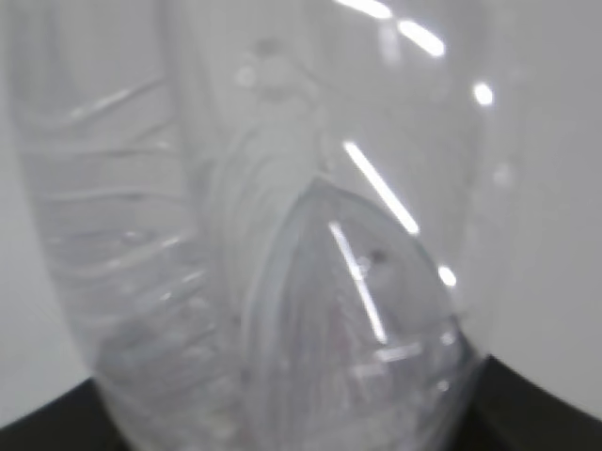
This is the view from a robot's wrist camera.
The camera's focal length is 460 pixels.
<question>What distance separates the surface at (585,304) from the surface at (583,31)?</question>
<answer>roughly 175 mm</answer>
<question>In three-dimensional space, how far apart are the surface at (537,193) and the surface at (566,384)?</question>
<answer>Straight line: 119 mm.</answer>
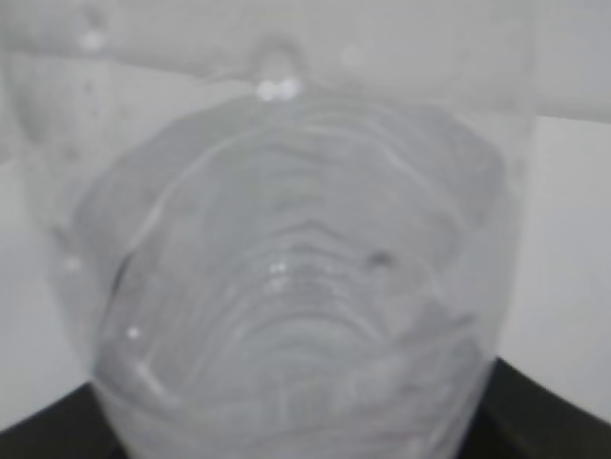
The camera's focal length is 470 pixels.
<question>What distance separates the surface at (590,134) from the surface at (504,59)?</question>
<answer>roughly 84 mm</answer>
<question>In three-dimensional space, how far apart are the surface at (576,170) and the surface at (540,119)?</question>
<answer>Straight line: 72 mm.</answer>
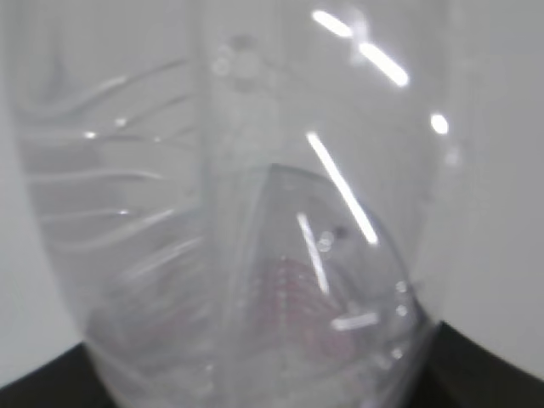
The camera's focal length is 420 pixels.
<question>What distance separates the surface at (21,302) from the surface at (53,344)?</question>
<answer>roughly 31 mm</answer>
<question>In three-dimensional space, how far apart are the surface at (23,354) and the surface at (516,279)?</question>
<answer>Straight line: 281 mm.</answer>
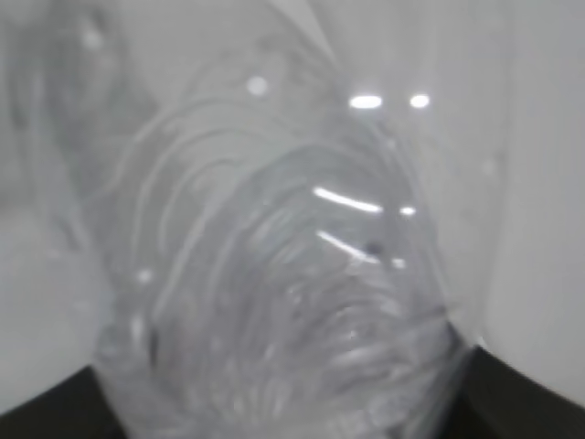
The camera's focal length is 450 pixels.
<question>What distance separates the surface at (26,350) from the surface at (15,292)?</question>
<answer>roughly 28 mm</answer>
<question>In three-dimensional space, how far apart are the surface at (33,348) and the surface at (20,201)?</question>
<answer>Straight line: 74 mm.</answer>
